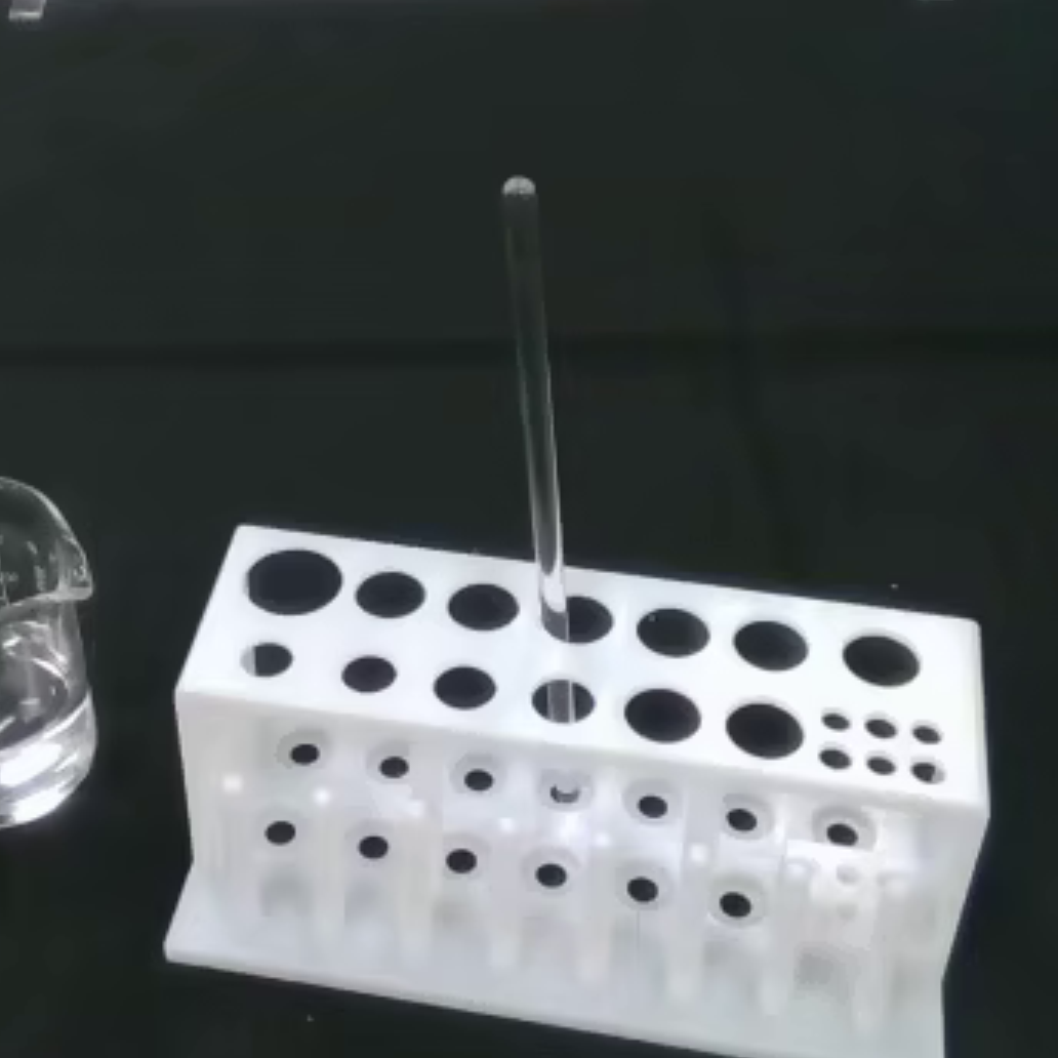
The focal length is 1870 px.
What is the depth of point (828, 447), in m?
0.745
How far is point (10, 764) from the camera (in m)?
0.595
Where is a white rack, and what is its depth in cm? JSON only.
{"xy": [576, 819], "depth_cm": 54.1}
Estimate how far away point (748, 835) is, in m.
0.529
